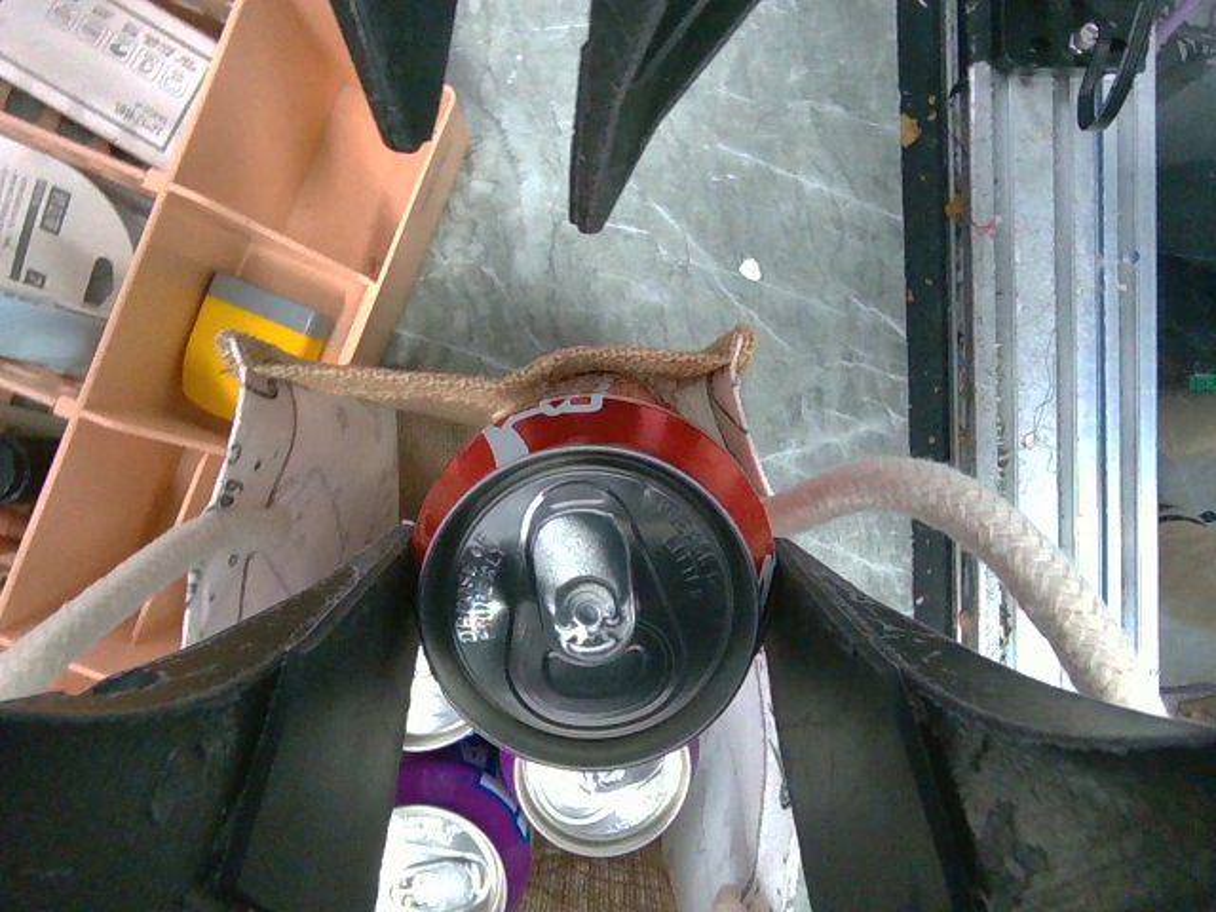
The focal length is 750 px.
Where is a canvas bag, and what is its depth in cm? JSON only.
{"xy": [344, 447], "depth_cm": 24.1}
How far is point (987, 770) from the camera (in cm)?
6.2
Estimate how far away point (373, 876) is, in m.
0.087
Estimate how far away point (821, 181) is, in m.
0.339
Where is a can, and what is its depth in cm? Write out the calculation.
Pixel: (593, 812)
Opposite edges: (522, 808), (685, 796)
Apparent size = √((685 − 522)² + (808 − 796)²) = 163 px
Real size ≈ 5.0 cm
Depth = focal length × real size ÷ apparent size = 750 × 5.0 ÷ 163 = 23.0 cm
